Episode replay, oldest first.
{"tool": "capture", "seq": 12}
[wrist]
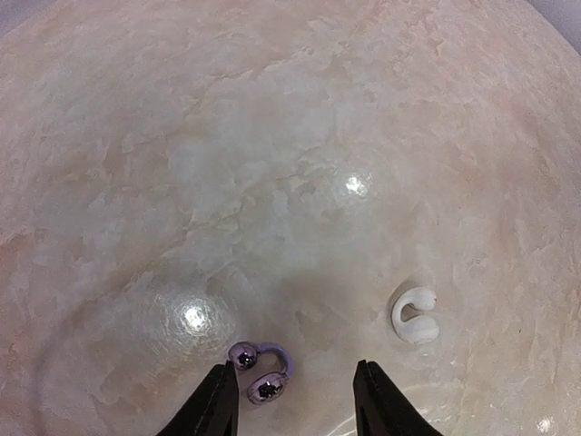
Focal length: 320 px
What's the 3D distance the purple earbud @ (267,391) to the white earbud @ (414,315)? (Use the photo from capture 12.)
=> 8.1 cm.
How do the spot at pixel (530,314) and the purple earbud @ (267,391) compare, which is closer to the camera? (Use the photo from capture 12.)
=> The purple earbud @ (267,391).
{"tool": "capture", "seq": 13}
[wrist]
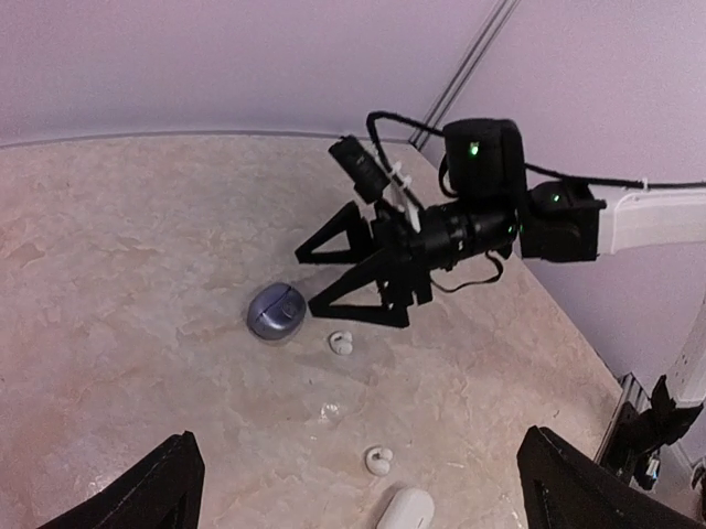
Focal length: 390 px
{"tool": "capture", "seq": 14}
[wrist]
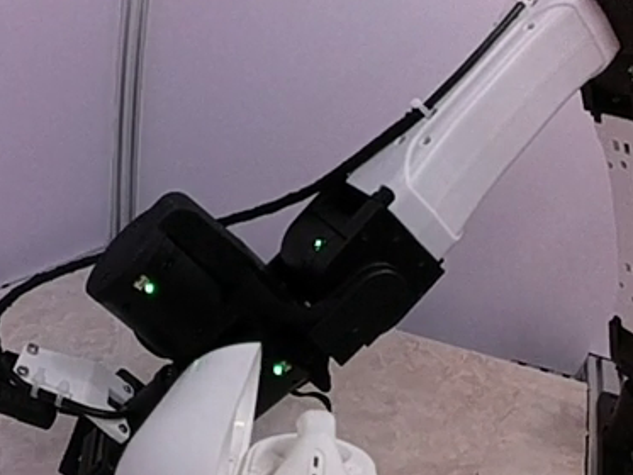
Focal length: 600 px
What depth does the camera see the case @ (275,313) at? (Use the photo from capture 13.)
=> 35.2 cm.
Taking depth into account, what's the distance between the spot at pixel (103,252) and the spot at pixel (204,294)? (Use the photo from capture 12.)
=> 5.6 cm.
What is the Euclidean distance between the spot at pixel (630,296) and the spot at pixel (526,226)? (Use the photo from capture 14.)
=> 28.5 cm.
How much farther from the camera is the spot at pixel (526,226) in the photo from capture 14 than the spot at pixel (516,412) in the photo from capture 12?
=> 58.5 cm.
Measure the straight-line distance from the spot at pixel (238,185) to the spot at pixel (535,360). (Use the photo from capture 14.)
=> 48.4 cm.
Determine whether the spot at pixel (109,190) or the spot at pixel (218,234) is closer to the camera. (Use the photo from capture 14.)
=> The spot at pixel (218,234).
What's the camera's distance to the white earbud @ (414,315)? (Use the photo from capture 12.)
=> 14.9 cm.
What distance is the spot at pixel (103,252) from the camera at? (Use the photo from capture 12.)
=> 14.0 cm.
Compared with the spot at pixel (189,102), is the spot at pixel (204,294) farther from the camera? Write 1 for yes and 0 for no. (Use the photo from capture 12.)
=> 0
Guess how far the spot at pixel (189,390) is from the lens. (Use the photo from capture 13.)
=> 28.9 cm.
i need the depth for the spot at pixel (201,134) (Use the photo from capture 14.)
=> 87.8 cm.
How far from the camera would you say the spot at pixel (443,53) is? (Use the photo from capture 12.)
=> 21.8 cm.
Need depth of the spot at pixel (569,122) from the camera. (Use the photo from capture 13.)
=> 67.3 cm.
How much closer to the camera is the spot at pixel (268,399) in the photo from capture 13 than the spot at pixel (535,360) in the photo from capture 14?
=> 43.4 cm.
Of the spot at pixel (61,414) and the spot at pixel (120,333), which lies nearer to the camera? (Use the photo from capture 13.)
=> The spot at pixel (61,414).
